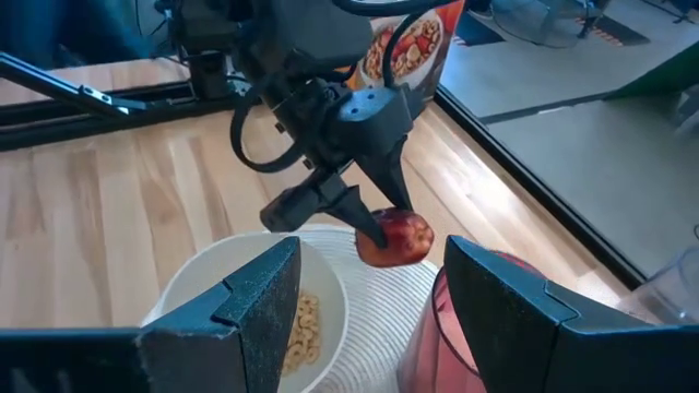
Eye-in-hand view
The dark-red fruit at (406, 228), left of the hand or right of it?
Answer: Right
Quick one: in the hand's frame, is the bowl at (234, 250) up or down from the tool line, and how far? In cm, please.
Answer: Down by 10.3 centimeters
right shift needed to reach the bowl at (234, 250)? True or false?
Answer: False
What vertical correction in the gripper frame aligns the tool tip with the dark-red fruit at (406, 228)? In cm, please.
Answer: Down by 8.3 centimeters
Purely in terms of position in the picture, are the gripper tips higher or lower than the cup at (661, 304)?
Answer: Higher
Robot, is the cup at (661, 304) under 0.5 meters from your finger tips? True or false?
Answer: True
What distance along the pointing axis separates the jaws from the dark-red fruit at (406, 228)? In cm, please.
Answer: Approximately 19.5 centimeters
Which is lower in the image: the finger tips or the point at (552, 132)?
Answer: The finger tips
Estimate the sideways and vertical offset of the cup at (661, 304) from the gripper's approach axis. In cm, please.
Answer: Right by 24.9 centimeters, down by 13.0 centimeters
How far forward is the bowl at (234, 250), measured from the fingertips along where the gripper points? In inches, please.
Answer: Approximately 7.4 inches
